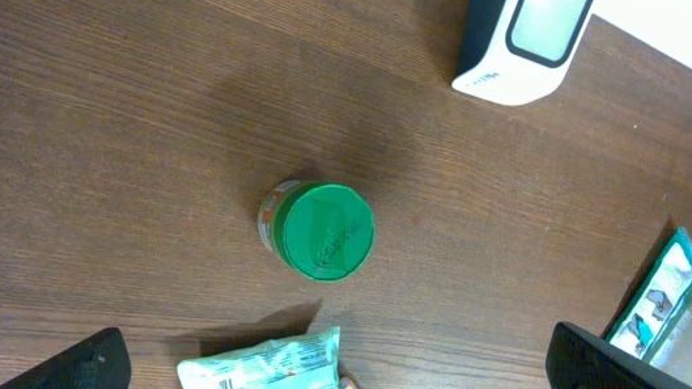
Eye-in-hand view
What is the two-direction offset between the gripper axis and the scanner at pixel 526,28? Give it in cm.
Move the gripper 15.3 cm right and 4.5 cm up.
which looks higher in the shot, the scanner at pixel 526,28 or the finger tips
In the shot, the scanner at pixel 526,28 appears higher than the finger tips.
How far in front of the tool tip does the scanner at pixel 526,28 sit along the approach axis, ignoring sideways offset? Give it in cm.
About 30.7 cm along the axis.
